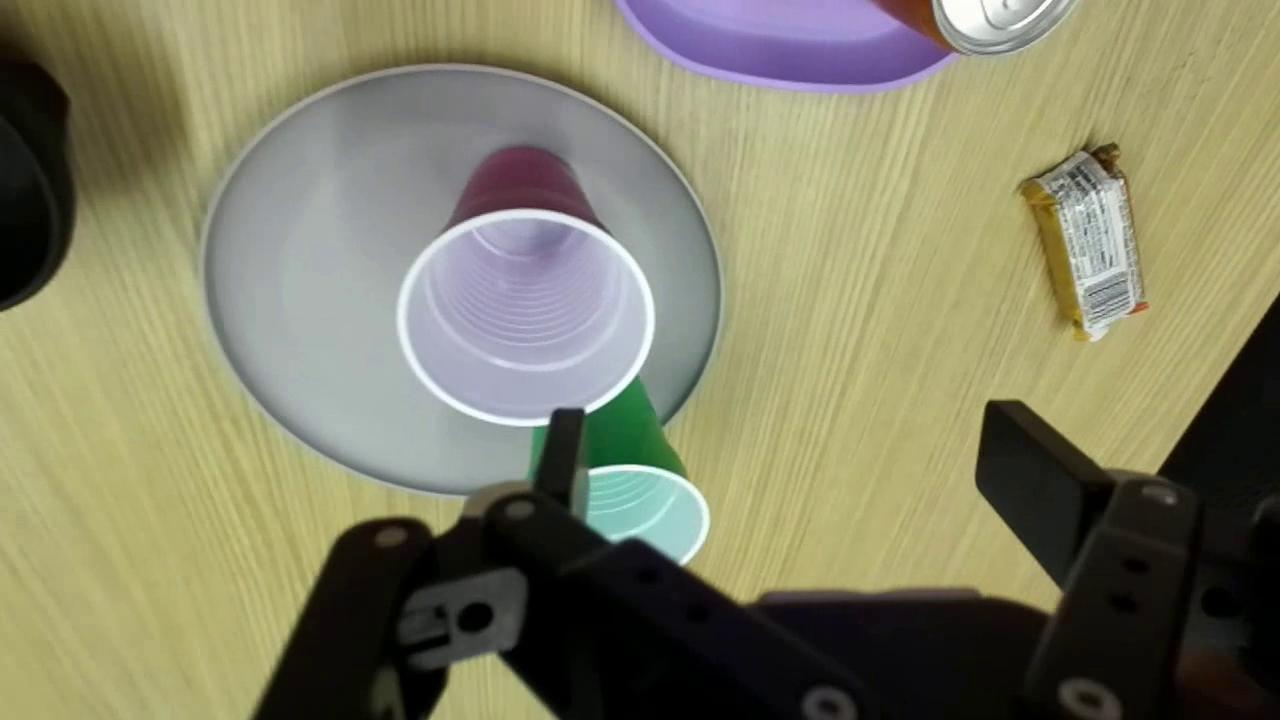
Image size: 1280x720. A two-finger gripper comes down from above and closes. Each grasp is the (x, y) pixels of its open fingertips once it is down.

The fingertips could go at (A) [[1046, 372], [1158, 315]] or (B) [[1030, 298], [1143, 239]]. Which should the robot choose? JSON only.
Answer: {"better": "B", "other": "misses"}

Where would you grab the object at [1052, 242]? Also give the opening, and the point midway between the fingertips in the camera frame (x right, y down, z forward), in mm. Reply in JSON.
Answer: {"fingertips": [[1020, 273], [1143, 212]], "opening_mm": 72, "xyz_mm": [250, -62, 420]}

